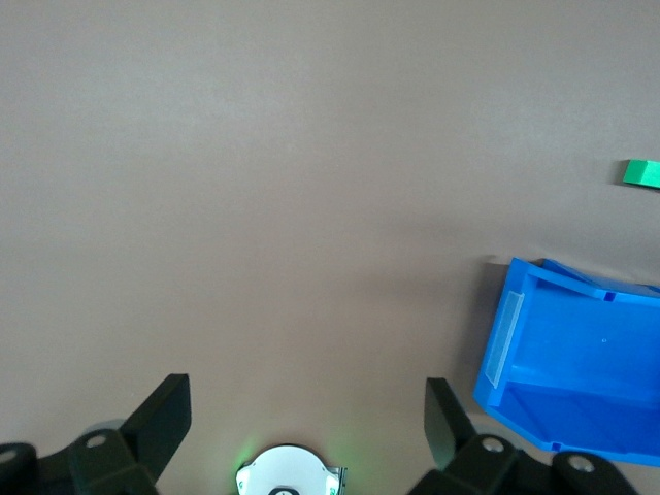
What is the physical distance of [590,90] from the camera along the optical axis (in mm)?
583

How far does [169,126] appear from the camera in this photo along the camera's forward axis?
0.589 meters

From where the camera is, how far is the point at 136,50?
0.568m

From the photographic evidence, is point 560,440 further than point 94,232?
No

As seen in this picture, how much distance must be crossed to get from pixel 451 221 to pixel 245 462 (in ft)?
1.819

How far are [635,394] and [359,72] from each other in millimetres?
699

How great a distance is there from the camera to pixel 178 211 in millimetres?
617

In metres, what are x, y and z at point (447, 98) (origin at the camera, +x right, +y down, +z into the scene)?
(0.166, -0.224, 0.581)

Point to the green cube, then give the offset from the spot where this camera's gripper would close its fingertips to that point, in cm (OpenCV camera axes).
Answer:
[640,172], offset (45.8, -17.8, 41.2)

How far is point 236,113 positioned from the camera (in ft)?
1.917

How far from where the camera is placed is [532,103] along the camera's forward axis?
584mm

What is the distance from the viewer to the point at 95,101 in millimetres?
584

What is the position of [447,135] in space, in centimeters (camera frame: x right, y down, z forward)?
(16.9, -17.3, 59.1)

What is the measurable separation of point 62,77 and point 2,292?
0.360 m

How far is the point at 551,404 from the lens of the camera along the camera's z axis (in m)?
0.631

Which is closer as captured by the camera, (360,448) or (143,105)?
(143,105)

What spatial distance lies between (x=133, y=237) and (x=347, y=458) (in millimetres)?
526

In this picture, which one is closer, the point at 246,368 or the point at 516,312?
the point at 516,312
